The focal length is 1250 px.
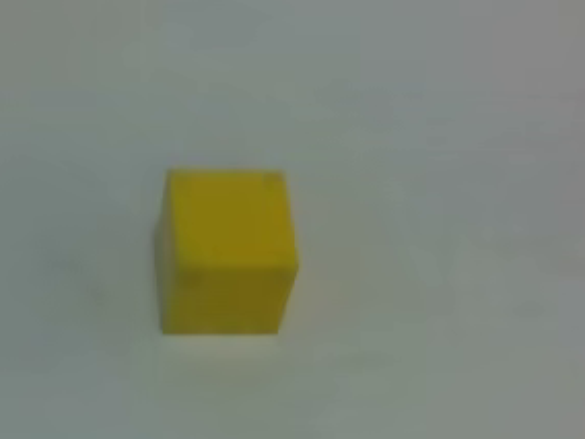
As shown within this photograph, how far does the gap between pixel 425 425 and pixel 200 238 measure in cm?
9.4

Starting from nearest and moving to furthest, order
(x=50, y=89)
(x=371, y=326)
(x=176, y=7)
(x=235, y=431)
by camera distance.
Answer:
(x=235, y=431) → (x=371, y=326) → (x=50, y=89) → (x=176, y=7)

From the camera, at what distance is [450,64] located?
0.509 m

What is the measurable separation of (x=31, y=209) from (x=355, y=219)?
0.115m

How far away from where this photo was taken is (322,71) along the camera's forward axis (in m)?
0.496

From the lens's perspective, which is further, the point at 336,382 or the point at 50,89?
the point at 50,89

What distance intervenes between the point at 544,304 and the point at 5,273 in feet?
0.607

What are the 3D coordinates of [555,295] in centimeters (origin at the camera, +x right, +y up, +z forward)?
(9.0, -2.7, 44.6)

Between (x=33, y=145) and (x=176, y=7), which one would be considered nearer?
(x=33, y=145)

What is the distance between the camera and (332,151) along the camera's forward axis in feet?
1.545

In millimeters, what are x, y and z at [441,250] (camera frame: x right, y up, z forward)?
(52, -11, 451)

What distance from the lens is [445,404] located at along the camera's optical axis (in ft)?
1.347

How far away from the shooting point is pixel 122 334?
0.406m

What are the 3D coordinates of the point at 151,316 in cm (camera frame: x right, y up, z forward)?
(-4.7, -3.2, 41.3)

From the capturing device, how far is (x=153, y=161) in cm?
45.4

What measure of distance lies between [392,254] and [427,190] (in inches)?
1.33

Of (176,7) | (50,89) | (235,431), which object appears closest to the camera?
(235,431)

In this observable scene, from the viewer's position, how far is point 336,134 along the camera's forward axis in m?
0.476

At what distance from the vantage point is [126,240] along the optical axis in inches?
16.95

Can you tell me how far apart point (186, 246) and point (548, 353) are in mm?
130

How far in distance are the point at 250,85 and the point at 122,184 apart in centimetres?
7.1

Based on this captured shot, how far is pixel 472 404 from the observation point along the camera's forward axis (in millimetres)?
412

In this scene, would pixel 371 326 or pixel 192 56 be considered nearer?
pixel 371 326
